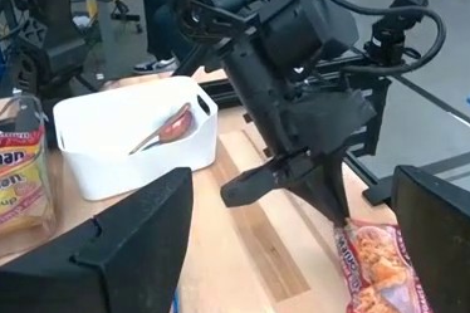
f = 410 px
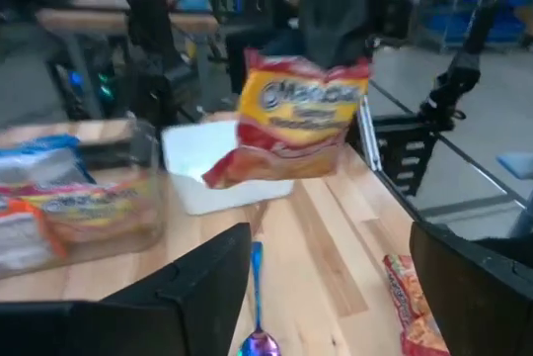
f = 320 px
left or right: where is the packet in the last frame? Left
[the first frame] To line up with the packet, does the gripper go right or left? Right
